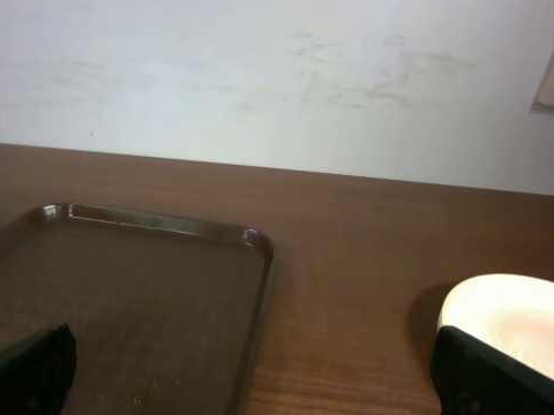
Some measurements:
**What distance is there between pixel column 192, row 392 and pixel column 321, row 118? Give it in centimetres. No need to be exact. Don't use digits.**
forty-five centimetres

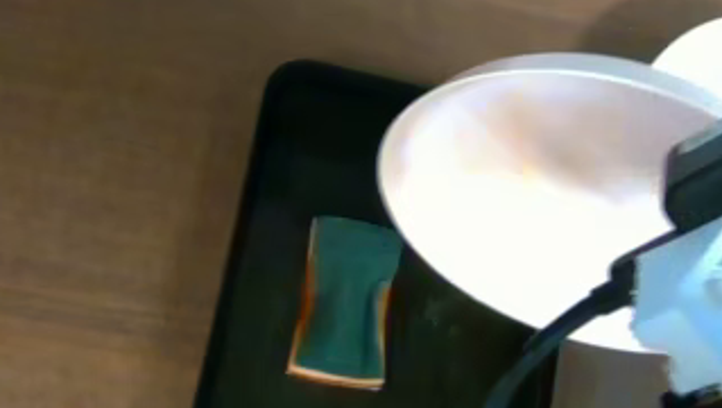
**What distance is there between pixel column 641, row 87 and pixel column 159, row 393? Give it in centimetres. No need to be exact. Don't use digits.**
thirty centimetres

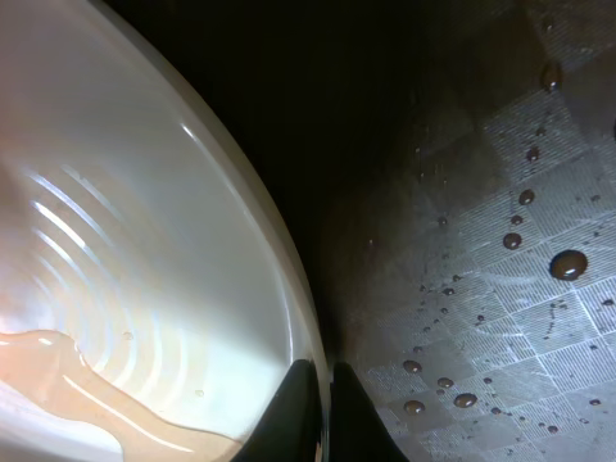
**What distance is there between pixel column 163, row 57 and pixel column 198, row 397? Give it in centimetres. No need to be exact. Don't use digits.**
nine centimetres

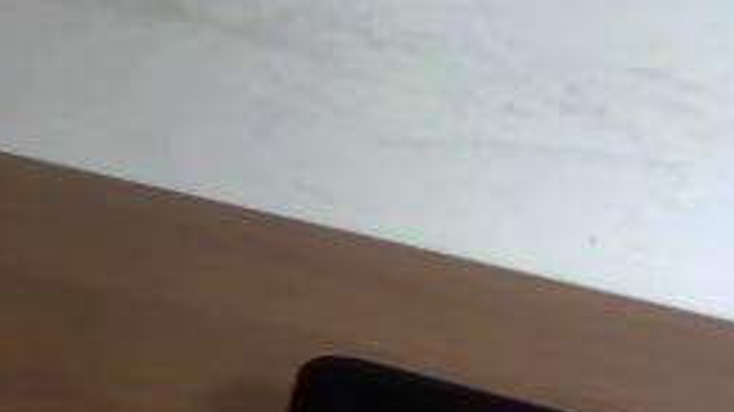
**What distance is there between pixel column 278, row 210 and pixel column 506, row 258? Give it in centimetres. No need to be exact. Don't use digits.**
sixteen centimetres

